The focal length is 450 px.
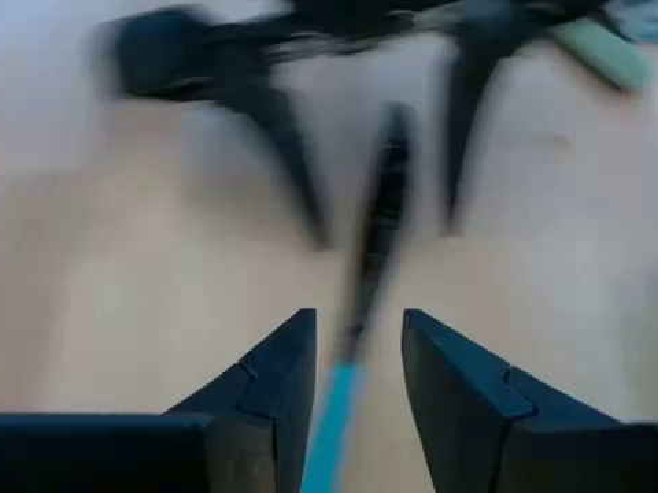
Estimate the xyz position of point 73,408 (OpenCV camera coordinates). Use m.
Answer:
(-0.103, 0.066, 0.174)

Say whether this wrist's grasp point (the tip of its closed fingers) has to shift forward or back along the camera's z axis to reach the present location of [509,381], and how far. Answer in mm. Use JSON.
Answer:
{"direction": "back", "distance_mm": 40}

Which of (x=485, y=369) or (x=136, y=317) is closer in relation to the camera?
(x=485, y=369)

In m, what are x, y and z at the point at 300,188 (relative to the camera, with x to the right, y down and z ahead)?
(-0.012, -0.025, 0.191)

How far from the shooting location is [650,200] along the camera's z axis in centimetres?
20.3

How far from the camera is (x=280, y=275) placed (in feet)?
0.64

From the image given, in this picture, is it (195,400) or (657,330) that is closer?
(195,400)

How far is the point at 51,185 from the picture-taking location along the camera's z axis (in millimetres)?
213

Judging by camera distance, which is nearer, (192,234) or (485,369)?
(485,369)

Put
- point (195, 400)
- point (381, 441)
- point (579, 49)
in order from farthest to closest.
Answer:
point (579, 49), point (381, 441), point (195, 400)

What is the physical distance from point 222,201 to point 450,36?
12.1 centimetres

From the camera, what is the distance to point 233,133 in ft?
0.73

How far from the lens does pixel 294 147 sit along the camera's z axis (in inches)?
7.29

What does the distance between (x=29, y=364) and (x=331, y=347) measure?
0.13 meters

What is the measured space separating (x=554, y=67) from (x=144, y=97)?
20.2cm

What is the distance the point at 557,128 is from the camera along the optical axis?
0.22 meters

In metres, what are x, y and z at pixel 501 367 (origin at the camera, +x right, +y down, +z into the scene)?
(0.029, 0.020, 0.074)

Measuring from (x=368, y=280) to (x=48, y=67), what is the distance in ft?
0.70

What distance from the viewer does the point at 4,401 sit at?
0.576 ft

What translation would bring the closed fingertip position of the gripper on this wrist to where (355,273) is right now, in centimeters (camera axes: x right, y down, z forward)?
(0.4, -0.9, 8.4)

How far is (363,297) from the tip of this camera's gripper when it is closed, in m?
0.08

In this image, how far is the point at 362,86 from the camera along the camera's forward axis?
23.1 centimetres

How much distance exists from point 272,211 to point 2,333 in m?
0.13

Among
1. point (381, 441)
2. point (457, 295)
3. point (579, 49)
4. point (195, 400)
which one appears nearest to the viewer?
point (195, 400)

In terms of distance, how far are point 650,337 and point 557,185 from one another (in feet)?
0.24

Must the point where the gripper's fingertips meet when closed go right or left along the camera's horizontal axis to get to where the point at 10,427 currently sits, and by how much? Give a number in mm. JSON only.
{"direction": "left", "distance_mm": 32}

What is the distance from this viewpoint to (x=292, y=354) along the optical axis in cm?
7.8
